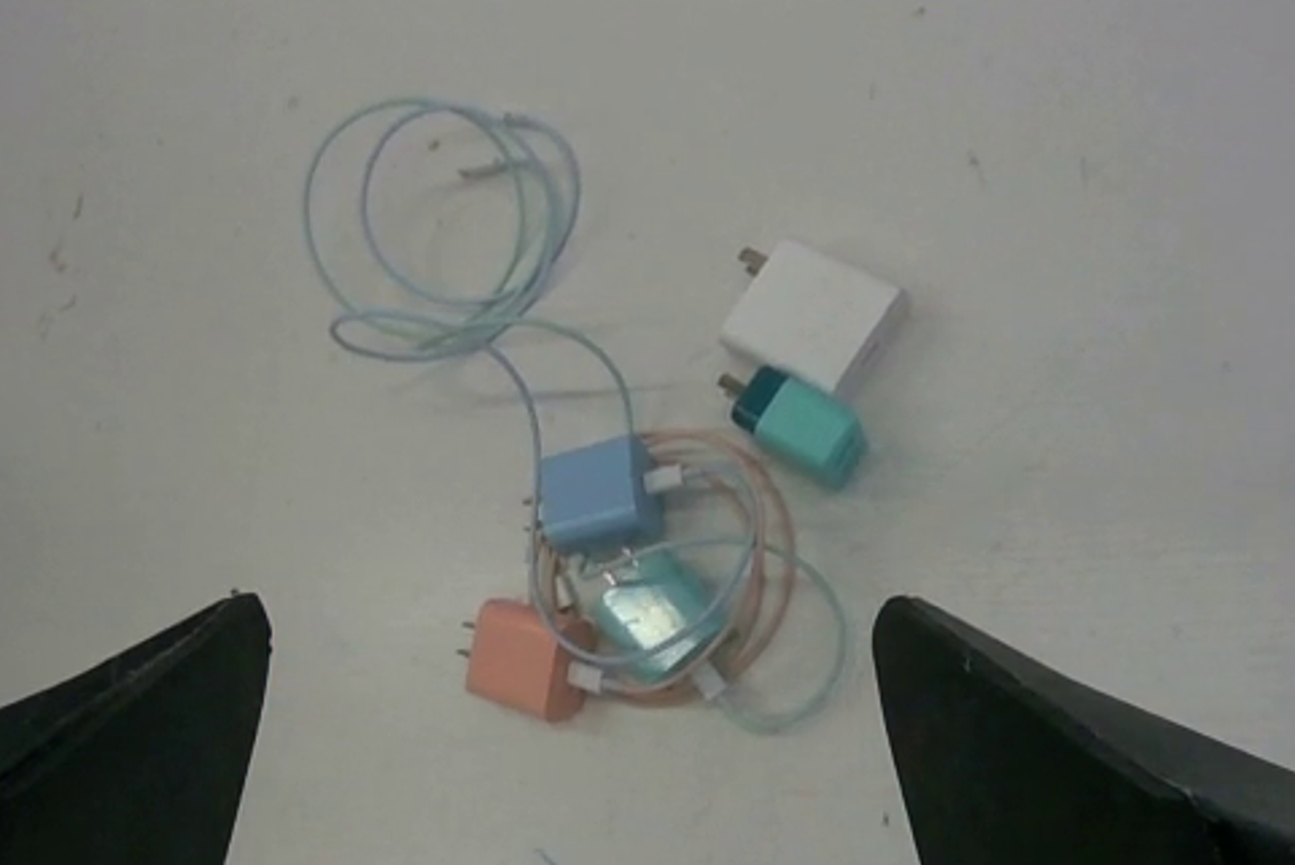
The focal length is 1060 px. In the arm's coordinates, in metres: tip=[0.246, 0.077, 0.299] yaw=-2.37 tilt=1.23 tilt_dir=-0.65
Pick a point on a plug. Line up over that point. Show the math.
Plug: at (792, 421)
Going straight down, the gripper lands at: (871, 760)
Gap right in the picture: about -0.012 m
Gap up in the picture: about 0.122 m
Picture right, in the arm's axes = (cos(yaw), sin(yaw)) = (cos(-2.37), sin(-2.37)) = (-0.717, -0.697)
Picture up, in the arm's axes = (-sin(yaw), cos(yaw)) = (0.697, -0.717)
Move = gap right * picture right + gap up * picture up = -0.012 * (-0.717, -0.697) + 0.122 * (0.697, -0.717) = (0.094, -0.079) m
Target = tip + move = (0.246, 0.077) + (0.094, -0.079) = (0.340, -0.002) m
Distance to move = sqrt(0.094^2 + (-0.079)^2) = 0.123 m
Lined up before the move (within 0.02 m)? 0.123 >= 0.02, so no
